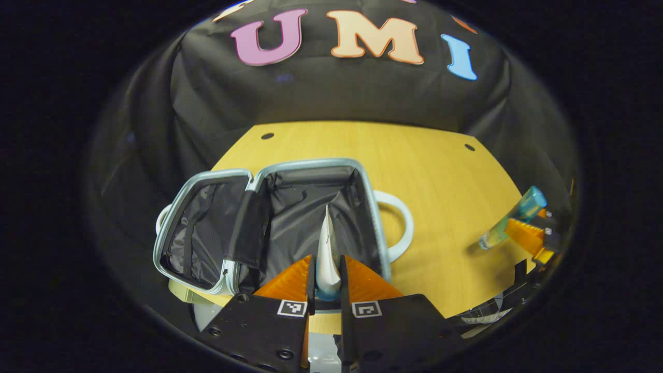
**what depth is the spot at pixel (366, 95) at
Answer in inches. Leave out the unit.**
21.2

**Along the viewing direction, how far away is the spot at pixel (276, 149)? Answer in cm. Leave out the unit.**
55.0

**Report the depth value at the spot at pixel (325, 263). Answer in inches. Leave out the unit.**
4.2

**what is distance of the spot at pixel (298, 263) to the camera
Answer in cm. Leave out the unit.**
11.9

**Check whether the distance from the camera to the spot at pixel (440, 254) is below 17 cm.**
No.

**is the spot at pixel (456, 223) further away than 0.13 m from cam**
Yes.

